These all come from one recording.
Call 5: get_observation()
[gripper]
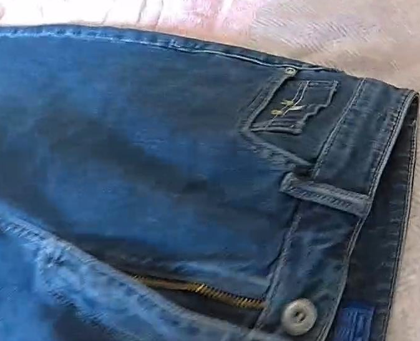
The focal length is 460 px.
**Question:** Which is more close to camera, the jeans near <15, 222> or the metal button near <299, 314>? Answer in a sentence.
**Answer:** Between the jeans near <15, 222> and the metal button near <299, 314>, the one more in the foreground is the metal button.

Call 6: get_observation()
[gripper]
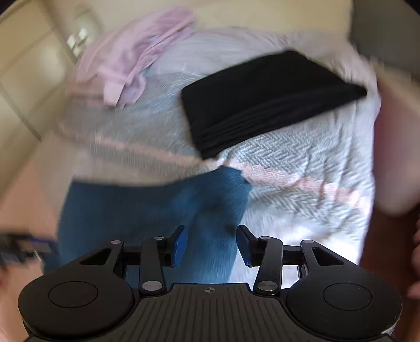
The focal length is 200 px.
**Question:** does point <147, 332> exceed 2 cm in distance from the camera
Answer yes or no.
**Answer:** yes

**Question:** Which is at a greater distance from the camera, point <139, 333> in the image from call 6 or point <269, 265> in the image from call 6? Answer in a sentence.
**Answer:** Checking point <139, 333> in the image from call 6 against point <269, 265> in the image from call 6, the farther from the camera turns out to be point <269, 265> in the image from call 6.

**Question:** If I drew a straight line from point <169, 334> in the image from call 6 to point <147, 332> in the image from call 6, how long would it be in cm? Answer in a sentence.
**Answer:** A string stretched from point <169, 334> in the image from call 6 to point <147, 332> in the image from call 6 would measure 0.6 cm.

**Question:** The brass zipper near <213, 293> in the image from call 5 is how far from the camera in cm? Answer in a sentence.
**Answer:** From the lens, the brass zipper near <213, 293> in the image from call 5 is about 28.1 cm away.

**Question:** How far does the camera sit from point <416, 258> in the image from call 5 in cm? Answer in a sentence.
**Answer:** The estimated depth of point <416, 258> in the image from call 5 from the camera is 29.4 cm.

